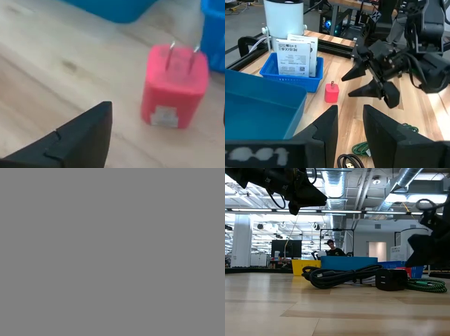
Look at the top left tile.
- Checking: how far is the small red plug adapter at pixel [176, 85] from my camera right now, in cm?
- 12.7 centimetres.
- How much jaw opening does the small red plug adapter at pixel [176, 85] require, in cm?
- 3.2 centimetres.
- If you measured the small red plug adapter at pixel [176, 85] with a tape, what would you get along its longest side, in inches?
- 2.0 inches.
